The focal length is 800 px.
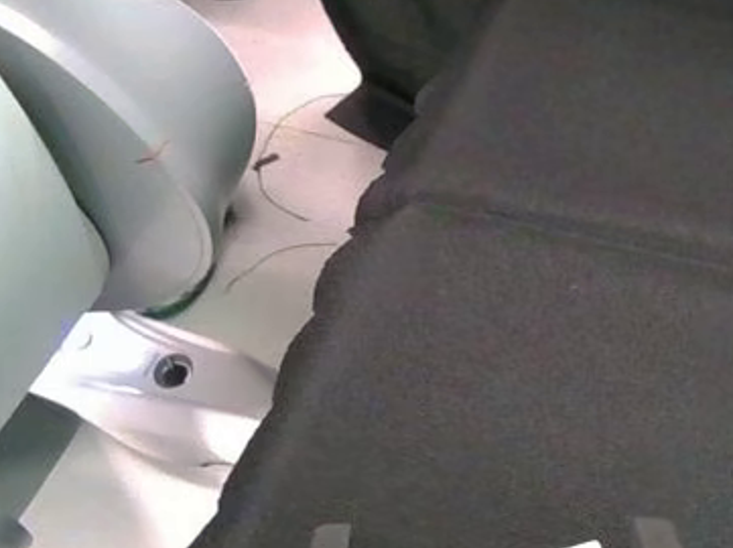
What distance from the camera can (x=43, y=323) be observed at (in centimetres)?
33.7

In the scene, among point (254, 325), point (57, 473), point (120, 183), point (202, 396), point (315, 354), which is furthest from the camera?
point (254, 325)

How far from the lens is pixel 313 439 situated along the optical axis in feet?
0.760

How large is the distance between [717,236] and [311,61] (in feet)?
4.554

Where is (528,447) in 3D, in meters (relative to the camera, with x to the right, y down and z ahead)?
(0.046, 0.049, 0.223)

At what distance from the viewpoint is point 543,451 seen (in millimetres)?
222

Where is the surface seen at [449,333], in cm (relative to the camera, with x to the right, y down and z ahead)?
(2.6, 1.9, 24.8)

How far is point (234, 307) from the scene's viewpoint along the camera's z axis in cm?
122.5

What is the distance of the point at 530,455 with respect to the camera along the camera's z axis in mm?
222

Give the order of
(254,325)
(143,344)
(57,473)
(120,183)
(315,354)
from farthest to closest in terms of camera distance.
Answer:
(254,325) > (143,344) > (57,473) > (120,183) > (315,354)

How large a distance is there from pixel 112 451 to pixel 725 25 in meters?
0.513

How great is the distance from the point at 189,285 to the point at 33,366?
0.253 feet

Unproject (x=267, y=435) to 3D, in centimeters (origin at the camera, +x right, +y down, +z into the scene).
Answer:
(-2.8, 4.7, 23.5)

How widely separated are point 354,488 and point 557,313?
0.273 feet

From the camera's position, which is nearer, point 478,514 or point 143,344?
point 478,514

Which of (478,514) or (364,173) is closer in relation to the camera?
(478,514)

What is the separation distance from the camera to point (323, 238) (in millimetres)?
1296

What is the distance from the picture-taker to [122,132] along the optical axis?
1.029 ft

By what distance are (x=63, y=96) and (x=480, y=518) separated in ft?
0.714

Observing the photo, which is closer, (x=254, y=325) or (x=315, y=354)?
(x=315, y=354)

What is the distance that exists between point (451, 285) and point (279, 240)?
1058 mm

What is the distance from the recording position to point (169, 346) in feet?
2.787

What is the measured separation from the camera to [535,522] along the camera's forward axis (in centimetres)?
21.1
